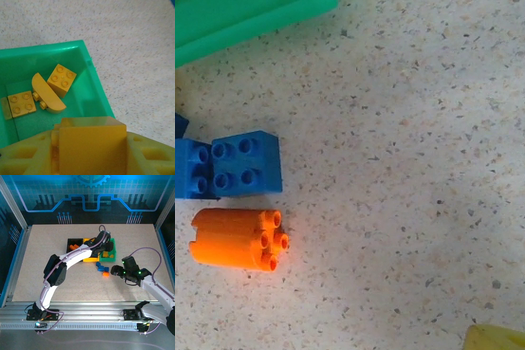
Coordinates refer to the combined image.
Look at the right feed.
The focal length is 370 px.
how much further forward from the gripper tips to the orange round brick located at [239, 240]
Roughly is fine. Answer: Roughly 9 cm.
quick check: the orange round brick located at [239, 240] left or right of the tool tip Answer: Left.
